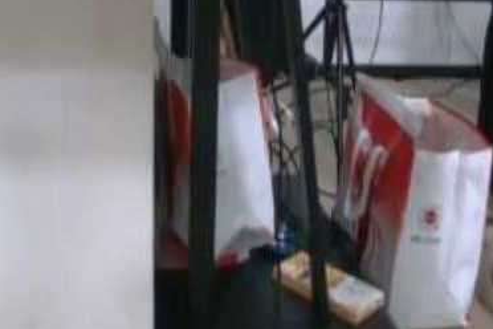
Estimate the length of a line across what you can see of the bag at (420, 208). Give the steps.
True size ≈ 30.3 cm
Edges: (337, 197), (484, 217)
Size in pixels = sqrt((484 - 337)^2 + (217 - 197)^2) = 148 px
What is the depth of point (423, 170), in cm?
114.1
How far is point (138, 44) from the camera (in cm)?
83.2
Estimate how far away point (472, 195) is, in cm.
118.1
